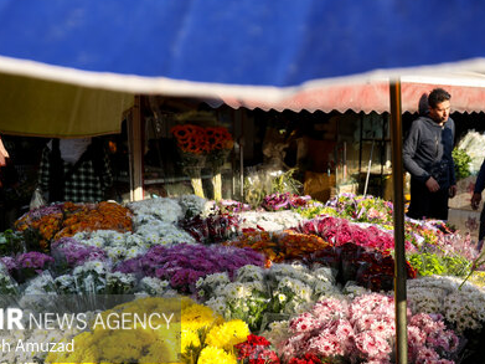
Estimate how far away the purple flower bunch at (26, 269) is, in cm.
287.1
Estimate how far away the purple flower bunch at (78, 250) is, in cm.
294.5
